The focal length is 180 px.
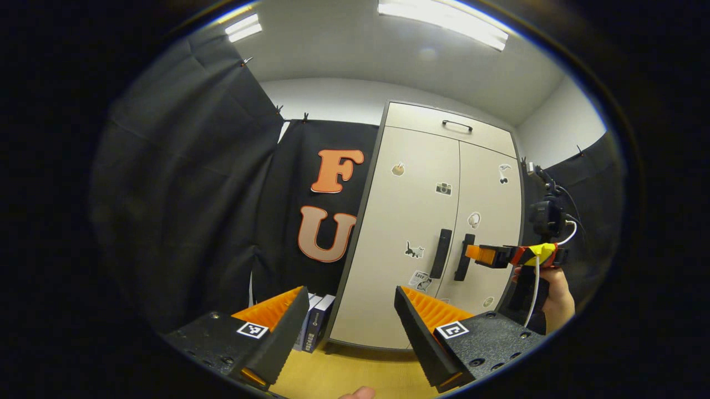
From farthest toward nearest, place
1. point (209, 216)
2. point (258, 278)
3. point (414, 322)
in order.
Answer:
1. point (258, 278)
2. point (209, 216)
3. point (414, 322)

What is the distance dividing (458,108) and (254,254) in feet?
8.471

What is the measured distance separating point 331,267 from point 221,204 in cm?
68.6

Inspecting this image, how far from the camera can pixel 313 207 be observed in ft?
3.232

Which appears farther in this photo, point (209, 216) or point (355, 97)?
point (355, 97)

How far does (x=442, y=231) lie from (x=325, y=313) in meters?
0.429

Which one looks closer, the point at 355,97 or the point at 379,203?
the point at 379,203

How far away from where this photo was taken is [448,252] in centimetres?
42.2

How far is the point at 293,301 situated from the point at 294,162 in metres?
1.088

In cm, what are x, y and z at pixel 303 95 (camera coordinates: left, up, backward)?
(60.2, 148.2, -171.4)

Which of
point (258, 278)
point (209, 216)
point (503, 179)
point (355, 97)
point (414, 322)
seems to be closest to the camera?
point (414, 322)

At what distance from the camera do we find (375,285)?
0.432 m

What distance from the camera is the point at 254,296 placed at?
84.7cm

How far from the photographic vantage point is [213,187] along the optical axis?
22.53 inches

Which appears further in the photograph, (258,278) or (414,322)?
(258,278)

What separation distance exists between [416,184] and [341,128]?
83.9 centimetres

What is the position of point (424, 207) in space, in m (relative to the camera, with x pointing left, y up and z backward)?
(-0.196, -0.014, -0.461)

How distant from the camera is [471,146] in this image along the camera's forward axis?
474 mm

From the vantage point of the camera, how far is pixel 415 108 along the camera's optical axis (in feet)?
1.800

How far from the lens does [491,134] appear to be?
0.449 m

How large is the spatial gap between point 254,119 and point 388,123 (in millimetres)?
704

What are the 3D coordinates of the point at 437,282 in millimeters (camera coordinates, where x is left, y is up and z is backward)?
(-236, -254, -409)

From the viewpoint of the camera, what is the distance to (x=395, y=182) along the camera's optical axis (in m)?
0.489
